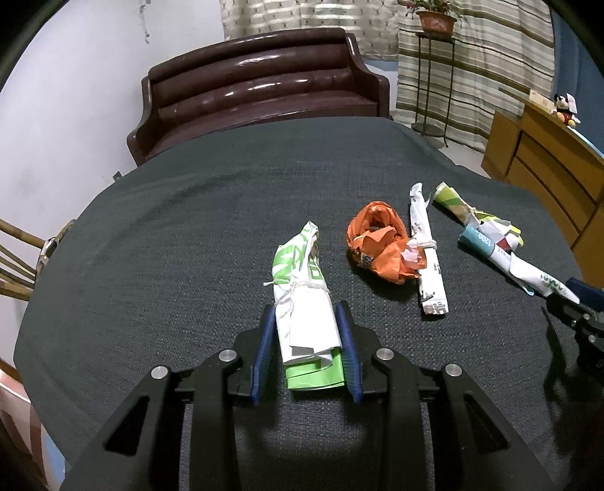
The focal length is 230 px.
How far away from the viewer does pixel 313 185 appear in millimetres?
233

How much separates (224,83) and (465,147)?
2.08 metres

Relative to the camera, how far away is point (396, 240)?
141mm

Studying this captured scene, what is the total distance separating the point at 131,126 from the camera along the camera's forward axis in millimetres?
1300

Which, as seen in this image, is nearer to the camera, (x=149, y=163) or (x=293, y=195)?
(x=293, y=195)

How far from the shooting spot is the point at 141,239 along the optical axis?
0.21m

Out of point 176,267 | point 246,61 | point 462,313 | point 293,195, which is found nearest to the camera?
point 462,313

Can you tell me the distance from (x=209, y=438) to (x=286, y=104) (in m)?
1.76

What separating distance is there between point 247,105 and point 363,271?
181.7 centimetres

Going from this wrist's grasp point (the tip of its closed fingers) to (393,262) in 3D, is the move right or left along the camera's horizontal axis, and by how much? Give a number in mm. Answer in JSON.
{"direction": "right", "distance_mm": 54}

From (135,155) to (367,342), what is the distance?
1.75 meters

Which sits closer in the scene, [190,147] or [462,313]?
[462,313]

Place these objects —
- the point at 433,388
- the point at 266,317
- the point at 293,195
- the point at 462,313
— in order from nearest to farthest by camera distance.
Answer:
1. the point at 433,388
2. the point at 266,317
3. the point at 462,313
4. the point at 293,195

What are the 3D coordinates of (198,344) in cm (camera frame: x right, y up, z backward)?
(-7.2, -6.0, -13.5)

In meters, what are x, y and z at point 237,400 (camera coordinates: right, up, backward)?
(-0.022, -0.047, -0.062)

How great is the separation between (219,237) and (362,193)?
14.2cm

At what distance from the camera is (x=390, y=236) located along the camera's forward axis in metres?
0.14

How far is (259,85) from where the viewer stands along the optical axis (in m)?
1.45

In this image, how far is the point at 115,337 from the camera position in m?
0.14

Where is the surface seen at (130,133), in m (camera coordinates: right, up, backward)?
(-1.201, 0.827, -1.083)

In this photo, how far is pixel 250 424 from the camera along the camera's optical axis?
0.10 m

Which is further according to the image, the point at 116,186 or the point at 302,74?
the point at 302,74

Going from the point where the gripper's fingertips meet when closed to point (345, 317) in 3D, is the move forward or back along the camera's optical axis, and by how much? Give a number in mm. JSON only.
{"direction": "back", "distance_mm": 27}

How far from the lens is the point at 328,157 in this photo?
30.5 centimetres

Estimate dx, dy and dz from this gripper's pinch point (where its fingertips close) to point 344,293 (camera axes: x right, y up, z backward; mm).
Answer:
(26, 9, -21)

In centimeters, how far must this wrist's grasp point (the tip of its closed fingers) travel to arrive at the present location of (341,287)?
3.6

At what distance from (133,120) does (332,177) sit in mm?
2091
